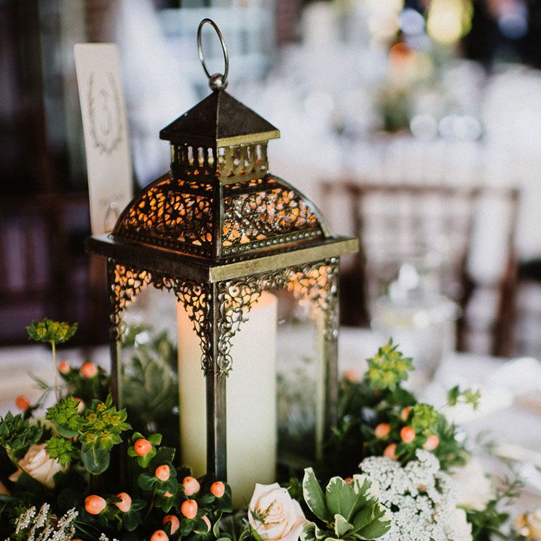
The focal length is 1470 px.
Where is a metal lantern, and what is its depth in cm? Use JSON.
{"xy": [224, 249], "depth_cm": 100.9}
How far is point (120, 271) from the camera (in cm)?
106.5
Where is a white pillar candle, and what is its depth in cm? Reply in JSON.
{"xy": [239, 400], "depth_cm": 107.1}
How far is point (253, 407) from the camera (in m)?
1.08
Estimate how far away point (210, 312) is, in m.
1.02
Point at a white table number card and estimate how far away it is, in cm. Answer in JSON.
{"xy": [104, 132], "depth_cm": 112.1}
